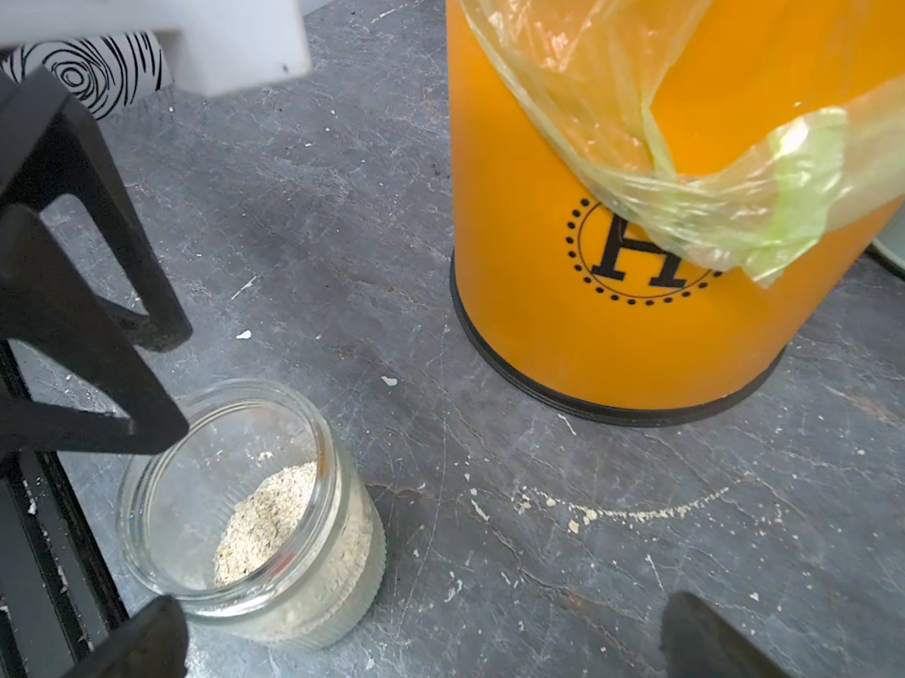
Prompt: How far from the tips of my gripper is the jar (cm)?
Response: 11.8 cm

